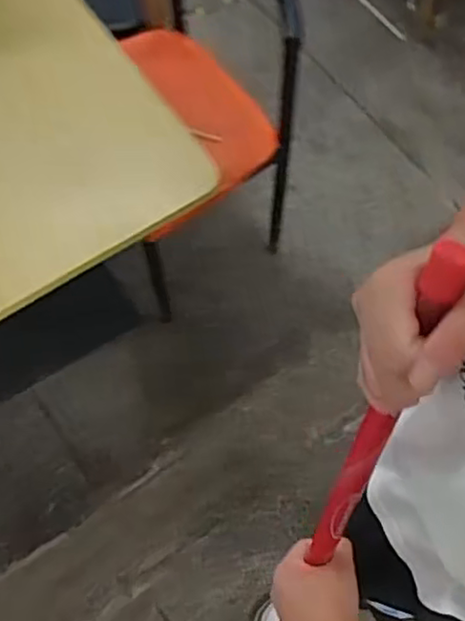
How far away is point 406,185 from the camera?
1695 mm

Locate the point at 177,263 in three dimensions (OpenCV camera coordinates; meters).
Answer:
(-0.120, -0.101, 1.539)

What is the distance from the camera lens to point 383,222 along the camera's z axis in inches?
64.29

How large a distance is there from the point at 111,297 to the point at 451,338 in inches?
48.05

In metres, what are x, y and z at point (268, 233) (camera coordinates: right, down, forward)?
(0.095, -0.180, 1.618)

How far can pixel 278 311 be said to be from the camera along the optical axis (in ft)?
5.13

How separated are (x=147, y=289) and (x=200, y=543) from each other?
1.880ft

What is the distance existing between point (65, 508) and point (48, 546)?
0.08 metres

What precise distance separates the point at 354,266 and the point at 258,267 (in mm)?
233

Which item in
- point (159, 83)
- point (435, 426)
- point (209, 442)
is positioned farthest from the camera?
point (209, 442)

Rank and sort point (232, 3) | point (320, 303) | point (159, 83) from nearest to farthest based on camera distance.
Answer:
point (159, 83)
point (320, 303)
point (232, 3)

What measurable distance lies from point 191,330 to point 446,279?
1238 mm

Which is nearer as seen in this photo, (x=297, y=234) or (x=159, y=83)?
(x=159, y=83)

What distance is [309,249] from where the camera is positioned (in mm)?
1603

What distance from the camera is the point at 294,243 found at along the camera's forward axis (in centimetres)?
161.1

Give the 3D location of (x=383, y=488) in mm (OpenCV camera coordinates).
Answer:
(132, 155, 545)

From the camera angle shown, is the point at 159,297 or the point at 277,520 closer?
the point at 277,520

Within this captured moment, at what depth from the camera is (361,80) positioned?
175.0 cm

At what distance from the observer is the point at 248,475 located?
1.37 meters

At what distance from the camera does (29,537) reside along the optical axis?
4.364ft

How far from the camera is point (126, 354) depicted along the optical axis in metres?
1.53

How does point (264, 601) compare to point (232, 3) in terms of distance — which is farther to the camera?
point (232, 3)

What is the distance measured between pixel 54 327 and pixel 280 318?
1.655 ft
